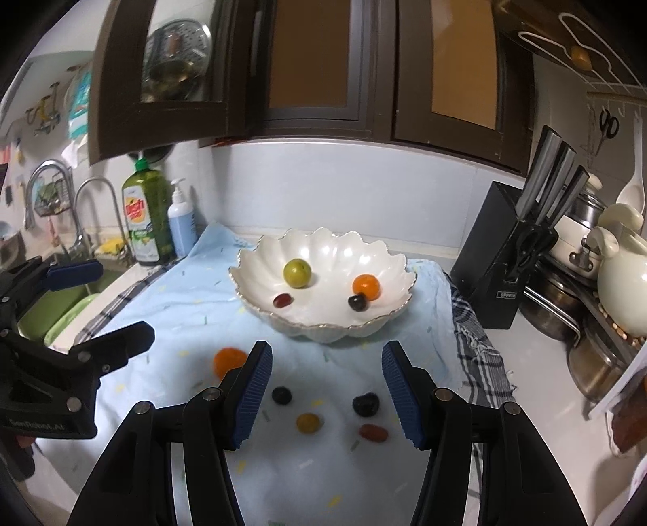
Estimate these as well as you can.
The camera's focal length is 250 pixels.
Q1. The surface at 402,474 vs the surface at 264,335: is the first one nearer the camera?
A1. yep

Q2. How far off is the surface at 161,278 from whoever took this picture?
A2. The surface at 161,278 sits about 42.6 cm away.

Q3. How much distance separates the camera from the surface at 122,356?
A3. Roughly 8.8 cm from the viewpoint.

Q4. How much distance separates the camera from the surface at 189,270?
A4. That's 47.2 cm.

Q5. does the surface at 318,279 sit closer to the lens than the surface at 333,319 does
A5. nope

